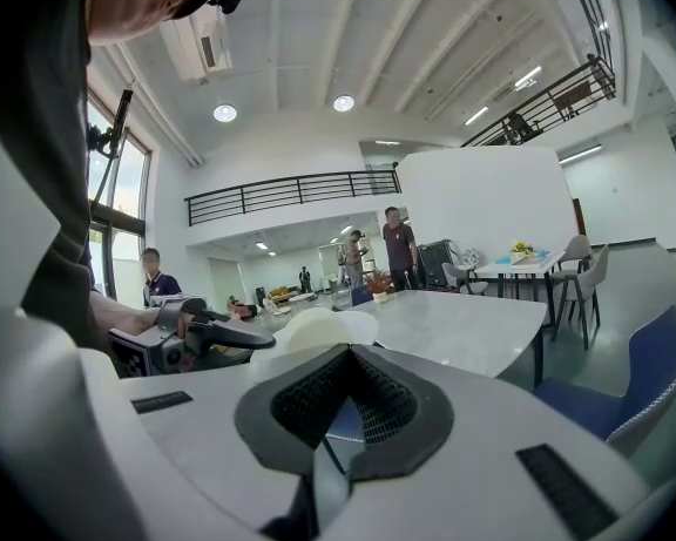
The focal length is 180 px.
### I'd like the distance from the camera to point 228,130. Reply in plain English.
The depth is 3.89 meters.

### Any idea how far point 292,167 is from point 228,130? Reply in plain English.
2.41 meters or so.

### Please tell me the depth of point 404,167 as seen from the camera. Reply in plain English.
Somewhere near 4.45 meters.

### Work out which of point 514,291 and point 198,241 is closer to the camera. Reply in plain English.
That's point 514,291.

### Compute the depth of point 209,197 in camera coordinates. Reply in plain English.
Looks like 3.92 meters.

